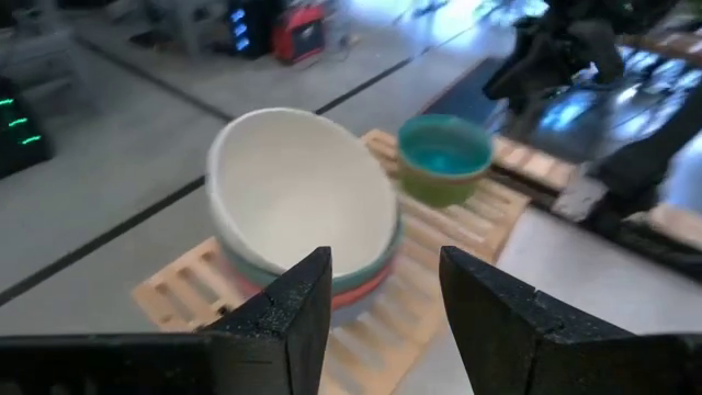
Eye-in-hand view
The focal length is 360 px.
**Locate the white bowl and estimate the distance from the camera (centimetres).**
<296, 188>, 31.9 cm

